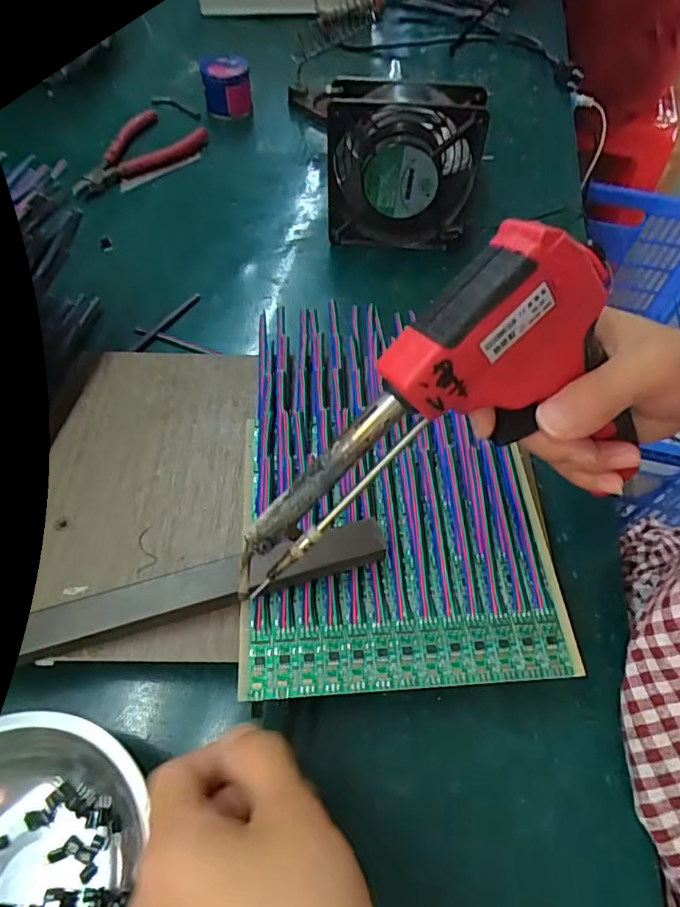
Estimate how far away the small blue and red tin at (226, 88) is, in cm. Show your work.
Edges: (226, 56), (226, 119)
Real span across the view ≈ 7.1 cm
Span in pixels = 119 − 56 = 63 px
Focal length ≈ 530 px
Depth = focal length × real span / span in pixels = 530 × 7.1 / 63 = 59.7 cm
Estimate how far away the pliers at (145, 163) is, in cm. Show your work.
Edges: (72, 193), (206, 128)
Real span across the view ≈ 15.5 cm
Span in pixels = √((206 − 72)² + (193 − 128)²) = 149 px
Depth = focal length × real span / span in pixels = 530 × 15.5 / 149 = 55.1 cm
